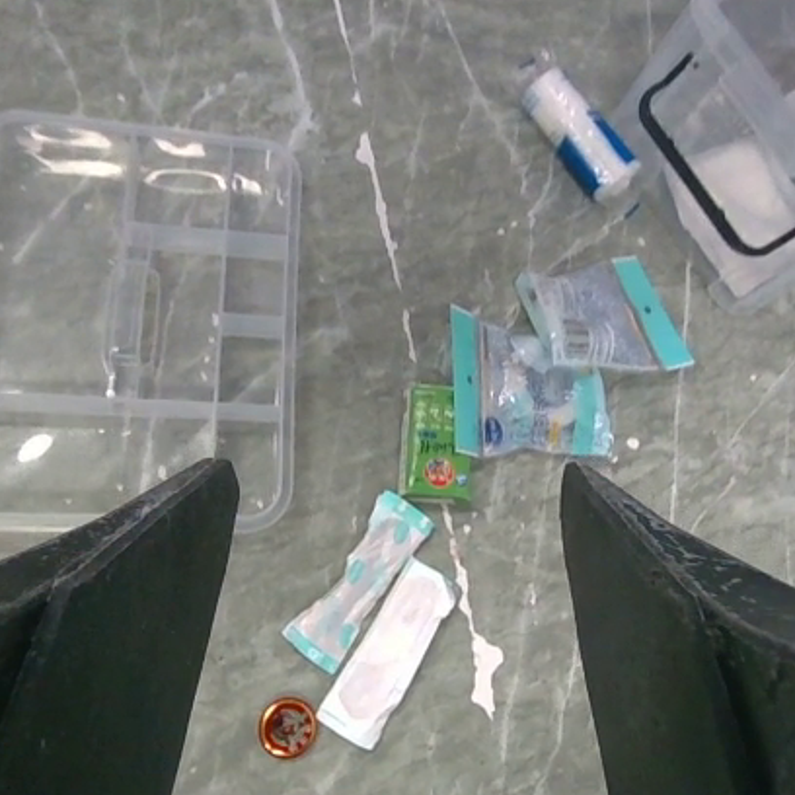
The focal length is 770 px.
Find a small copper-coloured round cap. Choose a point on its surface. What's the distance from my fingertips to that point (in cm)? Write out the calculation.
Where the fingertips would meet: at (432, 485), depth ~ 14.9 cm
Small copper-coloured round cap: at (287, 723), depth ~ 34.2 cm
Forward = object depth - fingertip depth = 34.2 - 14.9 = 19.3 cm
Right of the fingertips ~ -6.4 cm
Down from the fingertips ~ 13.2 cm
Total distance = sqrt(forward**2 + right**2 + down**2) = sqrt(19.3**2 + (-6.4)**2 + 13.2**2) = 24.2 cm
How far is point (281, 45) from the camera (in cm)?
45.3
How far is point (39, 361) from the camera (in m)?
0.37
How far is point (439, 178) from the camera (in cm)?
45.3
